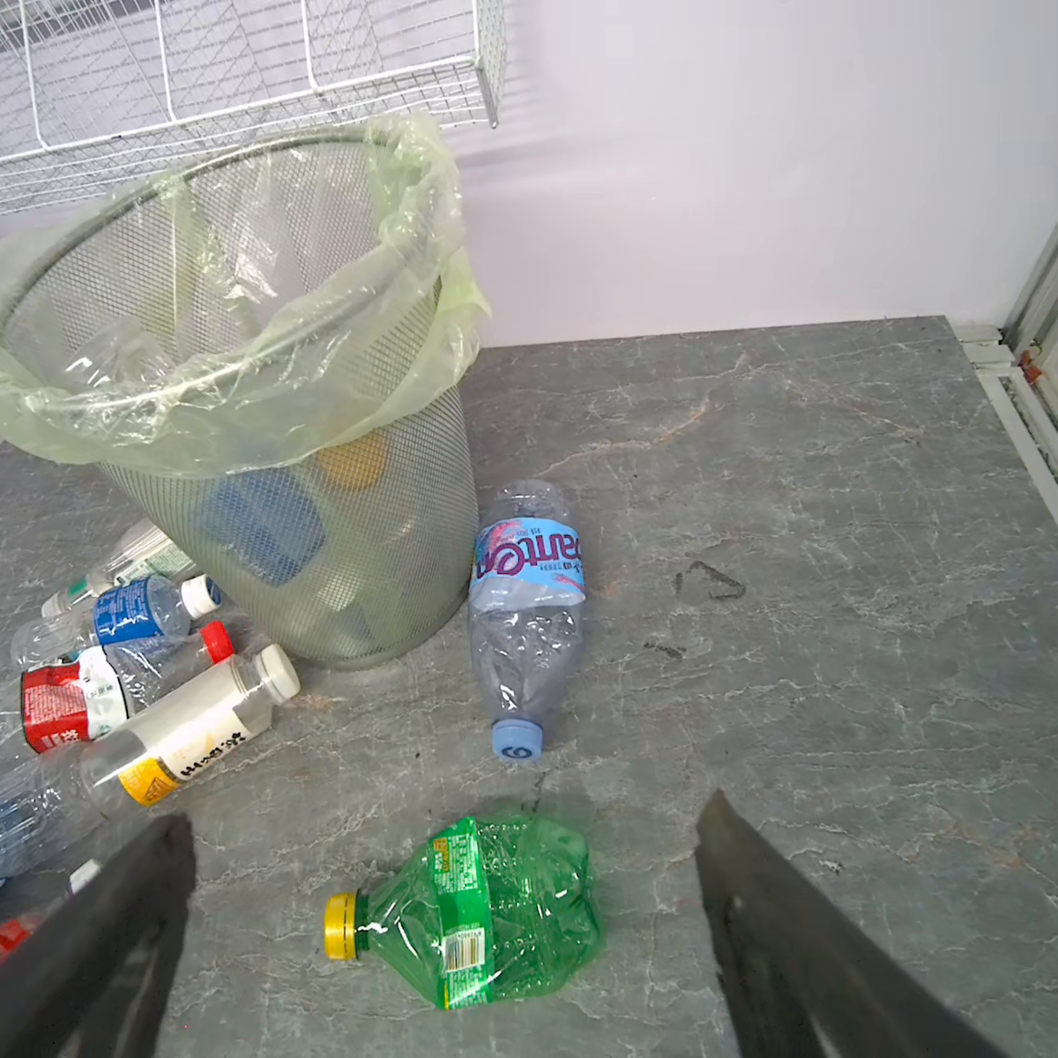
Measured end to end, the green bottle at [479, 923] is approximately 144mm.
